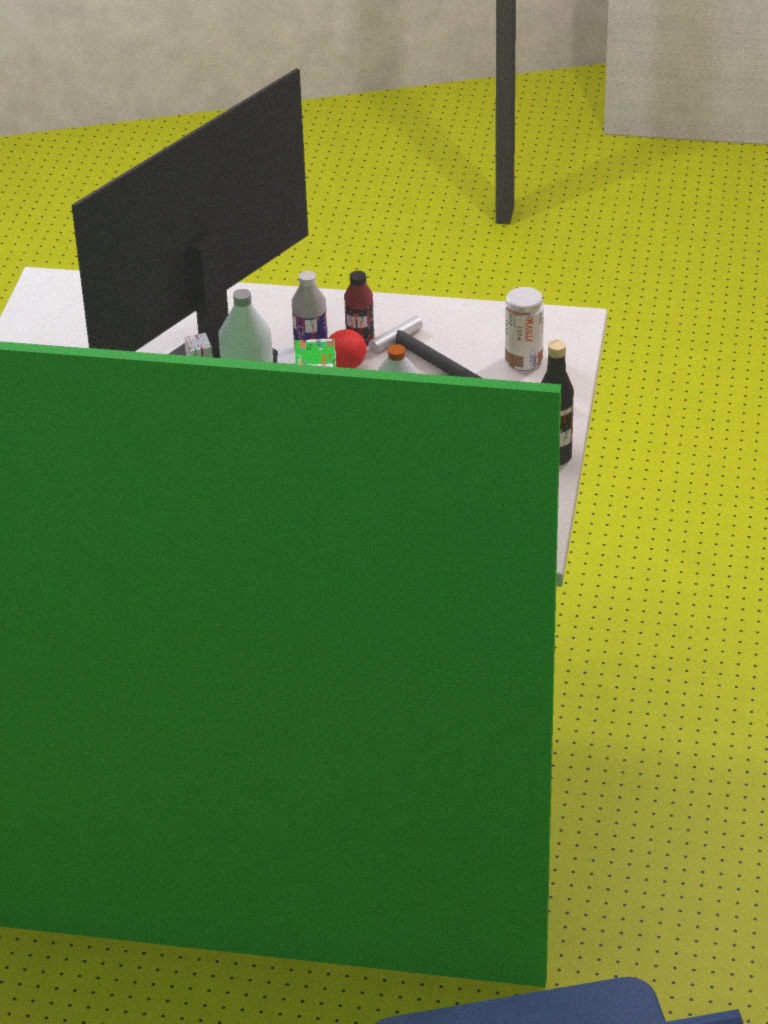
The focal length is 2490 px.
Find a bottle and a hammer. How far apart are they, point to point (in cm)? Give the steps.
Bottle: pixel (359, 306), depth ≈ 446.3 cm
Hammer: pixel (418, 347), depth ≈ 447.6 cm
Difference across the image ≈ 12.8 cm
Depth difference = 447.6 − 446.3 = 1.3 cm
Total distance = √(difference across the image² + depth difference²) = √(12.8² + 1.3²) = 12.9 cm
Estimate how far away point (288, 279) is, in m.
6.04
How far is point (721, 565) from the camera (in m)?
5.18
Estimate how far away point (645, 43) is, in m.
6.34
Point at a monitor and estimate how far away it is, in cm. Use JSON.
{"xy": [193, 222], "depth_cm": 426.7}
